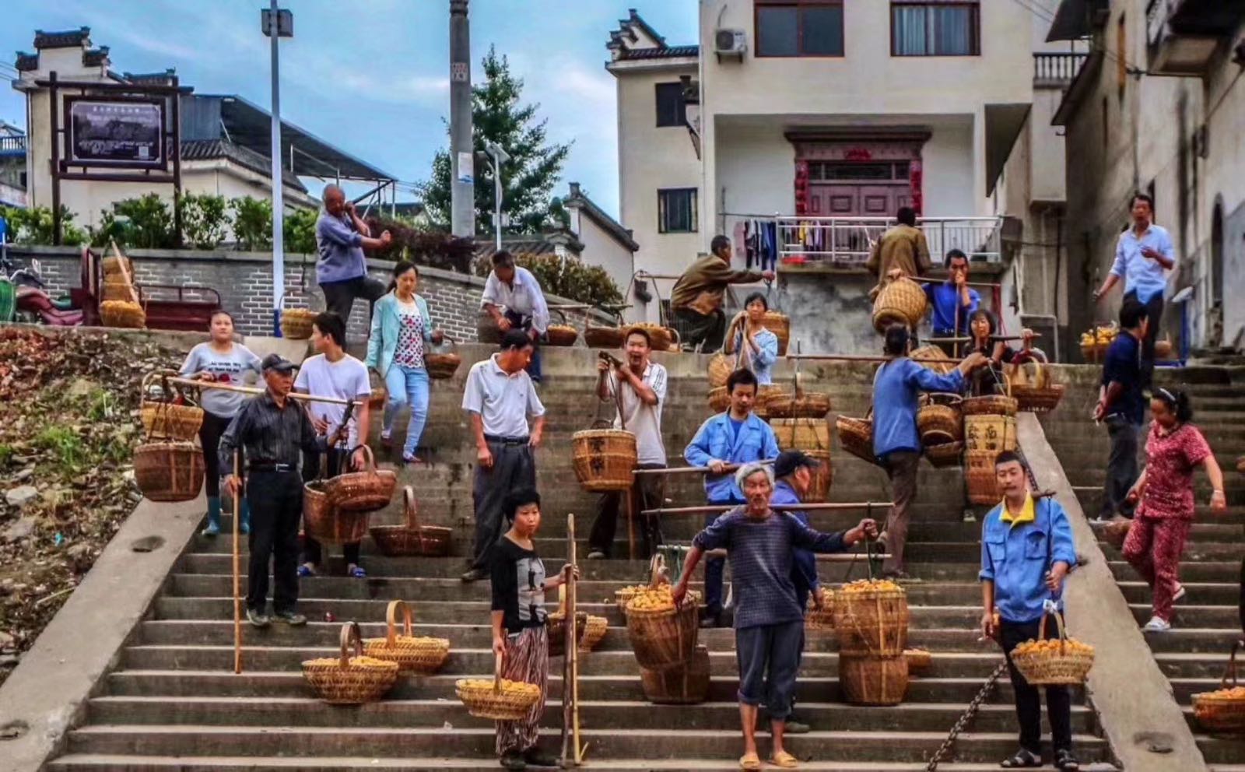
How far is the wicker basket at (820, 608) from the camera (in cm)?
1257.0
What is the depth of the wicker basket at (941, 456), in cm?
1501.6
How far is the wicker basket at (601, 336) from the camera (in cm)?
1907.8
